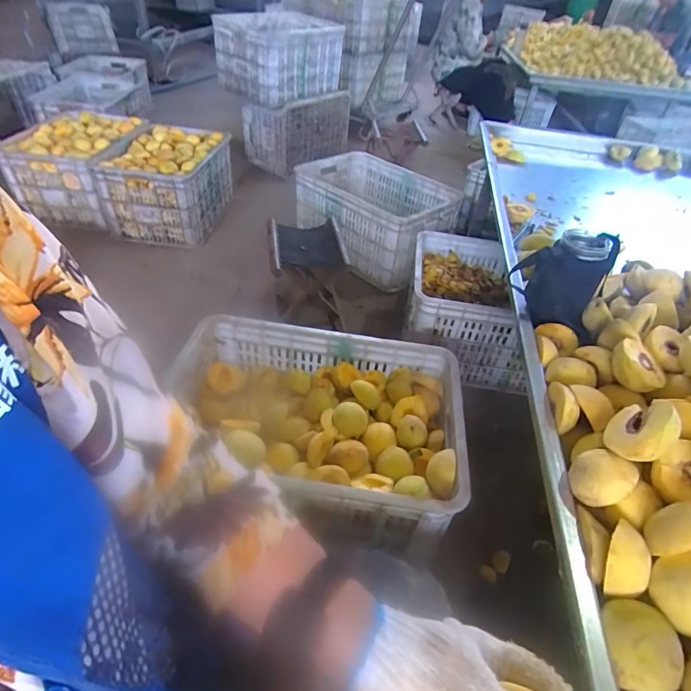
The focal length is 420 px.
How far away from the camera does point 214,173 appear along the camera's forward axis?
5.299ft

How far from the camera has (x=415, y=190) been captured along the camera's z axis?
1.571m

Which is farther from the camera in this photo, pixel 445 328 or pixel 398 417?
pixel 445 328

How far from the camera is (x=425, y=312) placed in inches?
41.20

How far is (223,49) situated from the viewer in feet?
5.575

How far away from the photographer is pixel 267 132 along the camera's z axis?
1.901m

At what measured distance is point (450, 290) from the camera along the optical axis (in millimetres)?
1183

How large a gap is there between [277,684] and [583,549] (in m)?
0.295

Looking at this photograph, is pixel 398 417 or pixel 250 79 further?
pixel 250 79

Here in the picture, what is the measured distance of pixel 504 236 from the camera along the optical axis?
0.883 m

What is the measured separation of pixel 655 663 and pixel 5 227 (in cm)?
51.1

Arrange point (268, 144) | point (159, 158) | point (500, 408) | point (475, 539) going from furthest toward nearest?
1. point (268, 144)
2. point (159, 158)
3. point (500, 408)
4. point (475, 539)

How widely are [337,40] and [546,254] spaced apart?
162.6cm

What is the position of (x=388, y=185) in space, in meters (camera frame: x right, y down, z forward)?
(0.169, -0.633, 1.659)

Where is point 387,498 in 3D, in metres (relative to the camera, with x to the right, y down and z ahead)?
(0.062, 0.223, 0.615)

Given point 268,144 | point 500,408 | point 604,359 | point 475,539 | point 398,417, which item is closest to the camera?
point 604,359

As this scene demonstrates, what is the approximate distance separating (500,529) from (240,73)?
1855 mm

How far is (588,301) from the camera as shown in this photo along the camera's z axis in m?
0.647

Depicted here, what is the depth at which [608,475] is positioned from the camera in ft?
1.331

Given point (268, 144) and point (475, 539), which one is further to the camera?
point (268, 144)

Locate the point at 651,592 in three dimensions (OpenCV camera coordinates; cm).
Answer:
(26.3, 21.2, 36.2)

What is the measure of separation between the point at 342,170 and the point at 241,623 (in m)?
1.586

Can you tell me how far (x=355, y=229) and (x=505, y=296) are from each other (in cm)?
54.0
